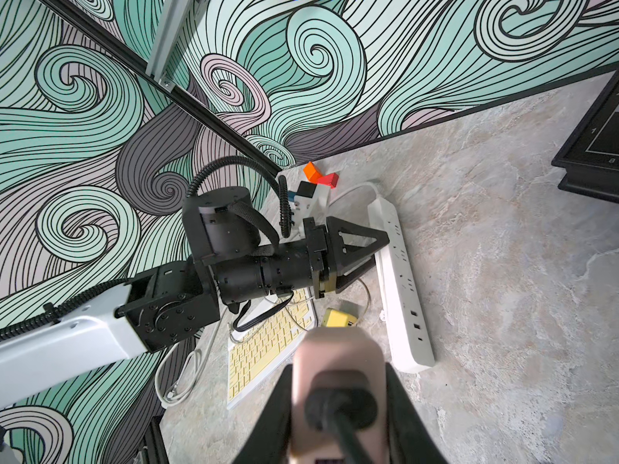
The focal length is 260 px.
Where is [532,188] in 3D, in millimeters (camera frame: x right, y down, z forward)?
(248, -45, 266)

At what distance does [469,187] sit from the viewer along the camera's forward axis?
323mm

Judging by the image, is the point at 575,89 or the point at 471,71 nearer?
the point at 575,89

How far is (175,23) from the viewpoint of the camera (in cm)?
50.1

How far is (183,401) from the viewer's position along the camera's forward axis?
65.9 centimetres

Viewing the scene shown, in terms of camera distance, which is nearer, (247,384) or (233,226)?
(233,226)

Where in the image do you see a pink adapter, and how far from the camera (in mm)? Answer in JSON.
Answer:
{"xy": [338, 354], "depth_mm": 74}

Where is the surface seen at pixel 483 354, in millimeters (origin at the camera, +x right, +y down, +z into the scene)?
(171, 111, 240)

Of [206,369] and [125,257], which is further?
[125,257]

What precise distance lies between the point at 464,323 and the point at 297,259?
0.636 feet

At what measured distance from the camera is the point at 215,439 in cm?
50.2

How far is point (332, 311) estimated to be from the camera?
0.383m

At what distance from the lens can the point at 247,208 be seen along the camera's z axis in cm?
28.0

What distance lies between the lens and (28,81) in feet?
1.968

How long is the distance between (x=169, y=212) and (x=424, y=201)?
26.19 inches

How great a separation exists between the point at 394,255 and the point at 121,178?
692 mm

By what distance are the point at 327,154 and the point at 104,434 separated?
33.25 inches

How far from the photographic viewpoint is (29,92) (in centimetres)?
60.1
